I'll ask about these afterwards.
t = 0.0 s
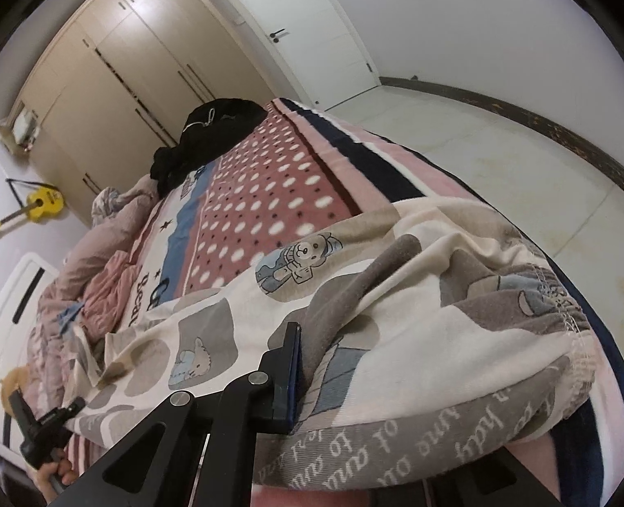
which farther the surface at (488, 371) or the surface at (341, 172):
surface at (341, 172)
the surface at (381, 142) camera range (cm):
32.0
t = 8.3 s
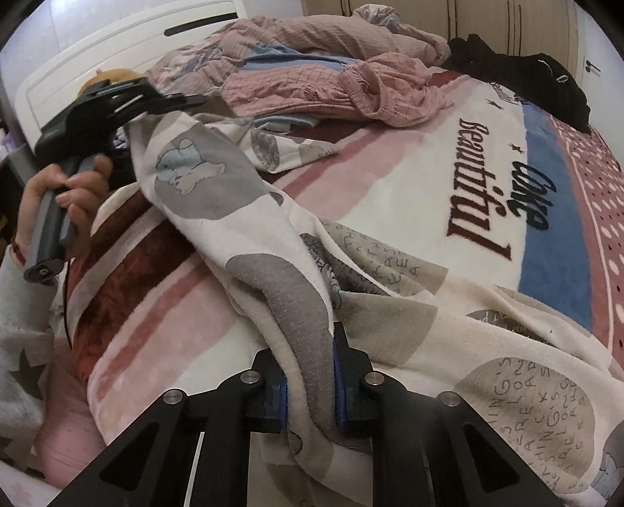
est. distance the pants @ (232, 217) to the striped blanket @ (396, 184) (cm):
14.7
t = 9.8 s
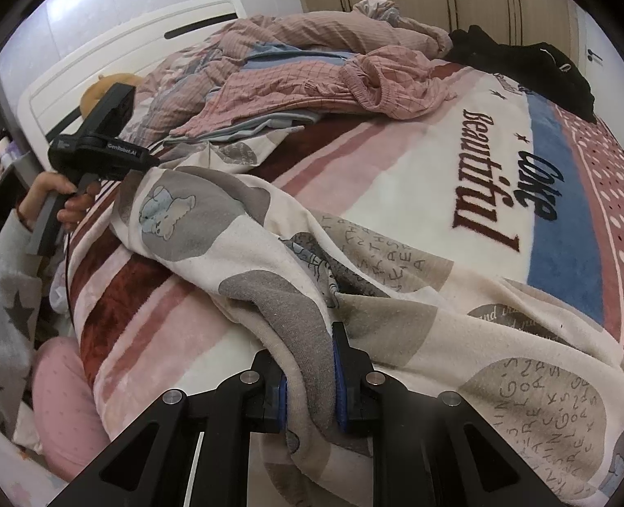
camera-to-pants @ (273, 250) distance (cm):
13.9
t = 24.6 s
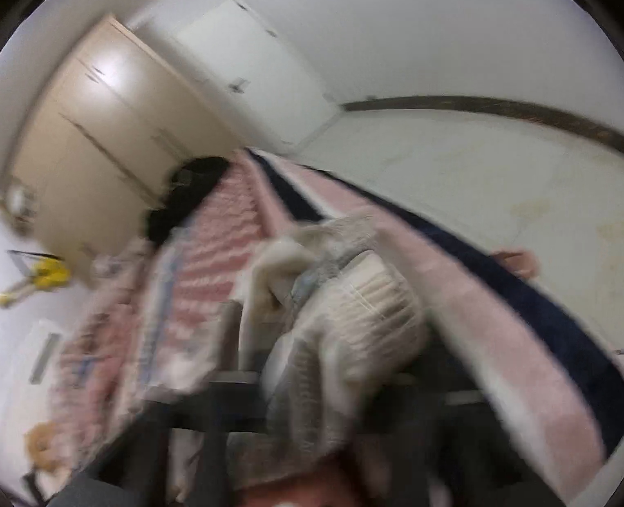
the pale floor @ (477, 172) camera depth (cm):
80.4
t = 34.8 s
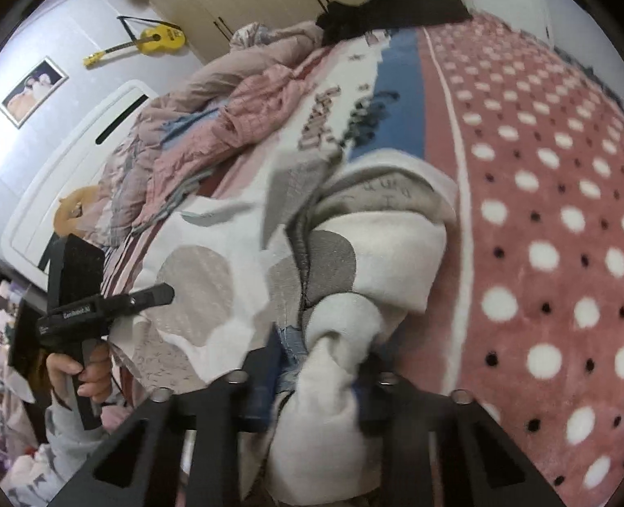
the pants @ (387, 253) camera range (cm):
9.7
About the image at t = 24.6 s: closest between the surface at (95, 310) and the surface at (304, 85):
surface at (95, 310)
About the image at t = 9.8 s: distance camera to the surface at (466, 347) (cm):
9.7
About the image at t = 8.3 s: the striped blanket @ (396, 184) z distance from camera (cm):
20.7
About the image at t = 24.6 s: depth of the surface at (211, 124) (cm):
171.2
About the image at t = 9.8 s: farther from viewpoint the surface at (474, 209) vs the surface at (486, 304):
surface at (474, 209)
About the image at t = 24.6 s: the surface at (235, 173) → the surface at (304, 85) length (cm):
211.6
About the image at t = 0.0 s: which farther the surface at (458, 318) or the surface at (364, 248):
surface at (364, 248)
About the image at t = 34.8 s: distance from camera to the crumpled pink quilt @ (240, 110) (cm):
36.8
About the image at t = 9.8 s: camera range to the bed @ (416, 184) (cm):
19.0
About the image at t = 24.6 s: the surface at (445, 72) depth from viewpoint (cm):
101.1
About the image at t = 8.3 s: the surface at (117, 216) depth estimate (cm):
25.9
